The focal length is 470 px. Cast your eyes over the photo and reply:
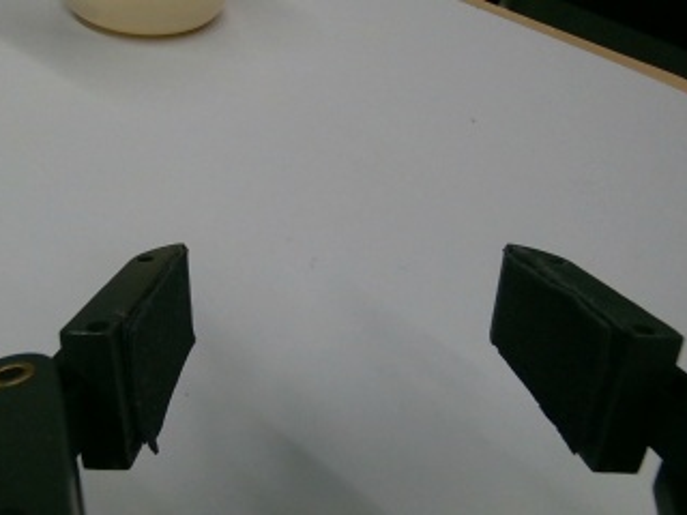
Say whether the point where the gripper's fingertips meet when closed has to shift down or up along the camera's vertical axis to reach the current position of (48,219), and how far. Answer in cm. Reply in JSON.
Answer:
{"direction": "up", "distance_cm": 2.1}

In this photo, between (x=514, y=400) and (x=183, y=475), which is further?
(x=514, y=400)

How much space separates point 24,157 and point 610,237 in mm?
268

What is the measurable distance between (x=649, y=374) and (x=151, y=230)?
161 millimetres

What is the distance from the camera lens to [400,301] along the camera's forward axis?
7.08 inches

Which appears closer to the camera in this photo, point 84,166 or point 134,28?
point 84,166

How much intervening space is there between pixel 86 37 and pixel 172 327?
247mm

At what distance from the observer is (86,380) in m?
0.065

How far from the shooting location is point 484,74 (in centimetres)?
31.7

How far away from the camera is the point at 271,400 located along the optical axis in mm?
144

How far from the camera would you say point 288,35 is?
301 millimetres

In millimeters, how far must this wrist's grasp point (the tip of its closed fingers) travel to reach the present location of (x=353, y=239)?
84

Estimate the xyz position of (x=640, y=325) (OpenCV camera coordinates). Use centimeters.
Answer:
(4.4, 1.0, 7.4)

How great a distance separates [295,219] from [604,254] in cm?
14.3

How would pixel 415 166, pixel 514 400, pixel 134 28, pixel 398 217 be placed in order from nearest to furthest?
pixel 514 400 < pixel 398 217 < pixel 415 166 < pixel 134 28

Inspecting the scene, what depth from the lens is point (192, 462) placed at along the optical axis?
0.417ft

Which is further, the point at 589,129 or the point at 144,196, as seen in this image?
the point at 589,129

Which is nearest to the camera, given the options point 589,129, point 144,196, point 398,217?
point 144,196

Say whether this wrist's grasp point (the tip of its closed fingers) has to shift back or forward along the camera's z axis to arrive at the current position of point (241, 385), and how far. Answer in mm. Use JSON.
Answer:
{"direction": "forward", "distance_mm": 32}

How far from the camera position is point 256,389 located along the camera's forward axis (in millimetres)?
145

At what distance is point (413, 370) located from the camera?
162mm

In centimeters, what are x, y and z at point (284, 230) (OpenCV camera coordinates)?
(-2.5, -1.1, 19.1)

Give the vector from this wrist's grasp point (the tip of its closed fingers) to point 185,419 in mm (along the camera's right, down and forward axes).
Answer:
(-45, 42, 21)

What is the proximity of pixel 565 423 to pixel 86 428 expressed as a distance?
79 mm

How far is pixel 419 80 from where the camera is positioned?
0.295m

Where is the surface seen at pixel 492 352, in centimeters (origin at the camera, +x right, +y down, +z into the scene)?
(5.4, 3.5, 17.5)

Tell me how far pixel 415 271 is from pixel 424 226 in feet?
0.089
